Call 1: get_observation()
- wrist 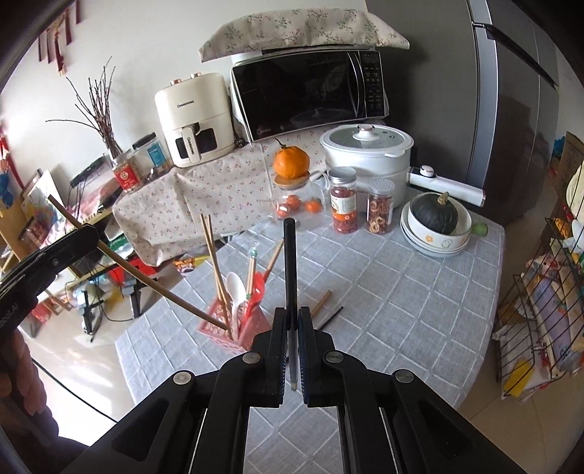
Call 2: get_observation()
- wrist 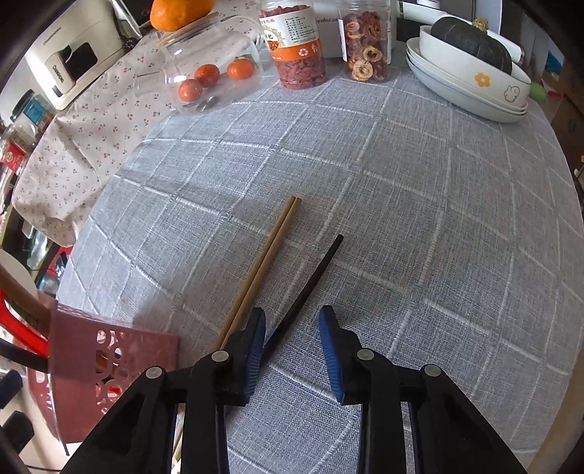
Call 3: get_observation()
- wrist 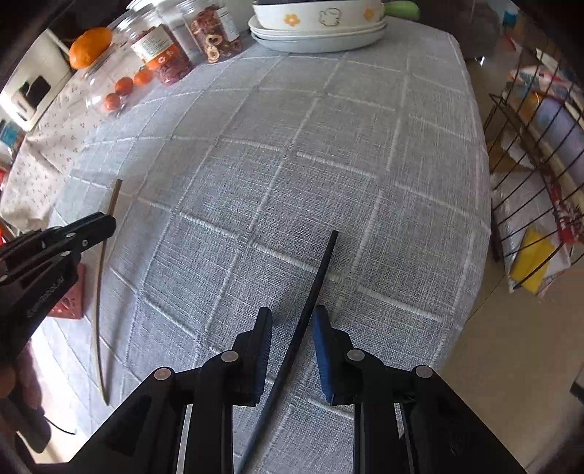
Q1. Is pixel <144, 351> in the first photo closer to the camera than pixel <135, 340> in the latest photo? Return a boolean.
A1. false

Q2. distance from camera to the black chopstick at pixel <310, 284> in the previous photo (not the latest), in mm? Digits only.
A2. 128

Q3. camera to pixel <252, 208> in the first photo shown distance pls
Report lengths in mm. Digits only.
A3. 746

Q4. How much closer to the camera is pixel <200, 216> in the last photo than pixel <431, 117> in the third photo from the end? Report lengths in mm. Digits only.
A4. 401

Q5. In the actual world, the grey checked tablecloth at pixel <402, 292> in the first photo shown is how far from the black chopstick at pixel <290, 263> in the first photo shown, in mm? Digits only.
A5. 338

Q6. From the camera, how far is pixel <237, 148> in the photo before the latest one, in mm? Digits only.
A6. 185

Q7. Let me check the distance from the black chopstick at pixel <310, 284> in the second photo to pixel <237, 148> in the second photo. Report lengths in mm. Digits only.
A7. 143

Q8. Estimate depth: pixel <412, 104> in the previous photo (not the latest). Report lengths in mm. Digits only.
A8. 167

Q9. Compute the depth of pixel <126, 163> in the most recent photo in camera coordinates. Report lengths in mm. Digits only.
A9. 193

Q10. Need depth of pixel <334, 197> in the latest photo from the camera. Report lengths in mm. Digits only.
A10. 136

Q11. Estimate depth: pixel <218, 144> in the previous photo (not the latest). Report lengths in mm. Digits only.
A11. 194

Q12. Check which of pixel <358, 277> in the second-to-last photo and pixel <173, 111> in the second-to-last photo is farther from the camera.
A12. pixel <173, 111> in the second-to-last photo

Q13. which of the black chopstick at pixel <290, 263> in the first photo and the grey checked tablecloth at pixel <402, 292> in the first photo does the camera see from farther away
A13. grey checked tablecloth

